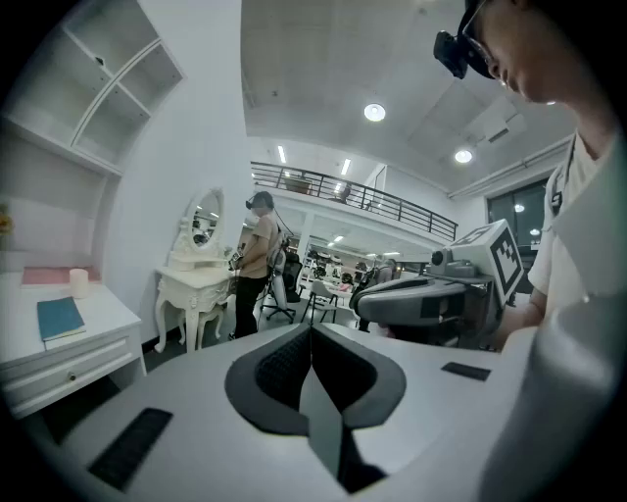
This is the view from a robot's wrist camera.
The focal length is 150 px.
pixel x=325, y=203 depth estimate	3.36 m
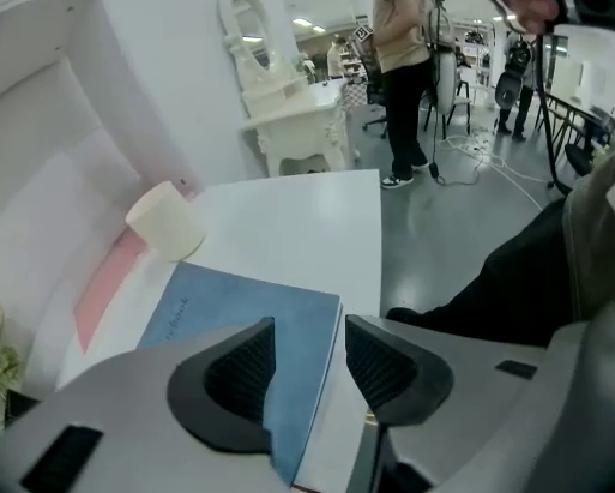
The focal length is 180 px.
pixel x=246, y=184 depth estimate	0.32 m
